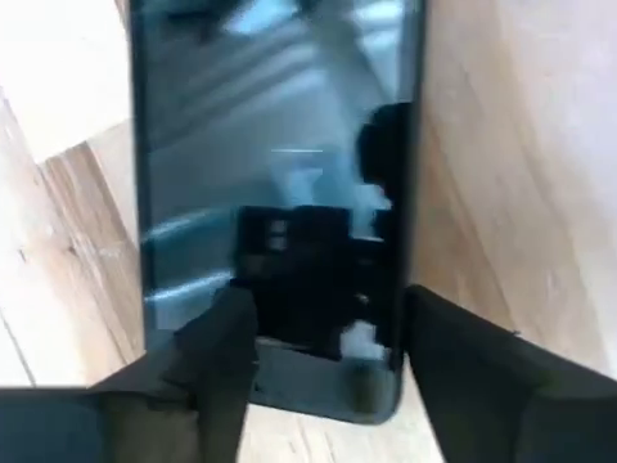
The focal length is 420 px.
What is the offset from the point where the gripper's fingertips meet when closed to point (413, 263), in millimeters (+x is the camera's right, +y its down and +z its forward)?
(22, -12, 3)

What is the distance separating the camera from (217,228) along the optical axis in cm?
10.3

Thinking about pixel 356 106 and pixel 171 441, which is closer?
pixel 171 441

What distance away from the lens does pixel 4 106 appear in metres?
0.121

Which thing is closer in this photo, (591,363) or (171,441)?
(171,441)

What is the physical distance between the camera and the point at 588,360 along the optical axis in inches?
4.43

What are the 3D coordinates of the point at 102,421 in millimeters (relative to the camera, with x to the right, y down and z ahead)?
(-18, 17, 35)

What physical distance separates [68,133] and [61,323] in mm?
60

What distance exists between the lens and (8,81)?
0.119 m

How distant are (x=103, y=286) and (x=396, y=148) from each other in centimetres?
9.6

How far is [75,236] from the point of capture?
125 mm

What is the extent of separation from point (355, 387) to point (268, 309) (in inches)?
1.14

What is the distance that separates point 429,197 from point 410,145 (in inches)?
0.79

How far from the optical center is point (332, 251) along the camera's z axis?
99 millimetres

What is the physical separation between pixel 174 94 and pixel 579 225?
10.7 centimetres

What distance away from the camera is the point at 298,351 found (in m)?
0.104

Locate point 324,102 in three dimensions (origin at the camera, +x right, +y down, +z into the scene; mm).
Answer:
(4, -29, 95)

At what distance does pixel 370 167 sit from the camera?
0.312ft

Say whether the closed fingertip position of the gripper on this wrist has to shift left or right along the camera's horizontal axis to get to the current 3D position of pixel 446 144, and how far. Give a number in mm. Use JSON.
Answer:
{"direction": "right", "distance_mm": 29}

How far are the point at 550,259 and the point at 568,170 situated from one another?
0.075 ft

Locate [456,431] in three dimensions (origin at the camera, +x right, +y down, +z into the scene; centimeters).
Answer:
(2.8, 3.7, 7.8)

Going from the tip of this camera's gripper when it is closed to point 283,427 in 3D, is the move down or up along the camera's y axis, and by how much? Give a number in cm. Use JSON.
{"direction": "down", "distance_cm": 4.0}

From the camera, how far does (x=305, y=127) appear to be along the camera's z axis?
9.6cm

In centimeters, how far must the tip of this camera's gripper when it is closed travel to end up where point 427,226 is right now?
3.3

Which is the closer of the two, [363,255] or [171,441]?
[171,441]
